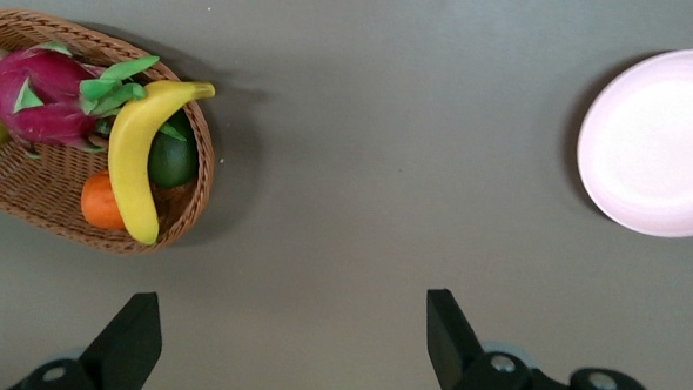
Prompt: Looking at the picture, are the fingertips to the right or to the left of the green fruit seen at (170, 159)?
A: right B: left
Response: A

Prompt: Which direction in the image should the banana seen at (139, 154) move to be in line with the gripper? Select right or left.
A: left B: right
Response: B

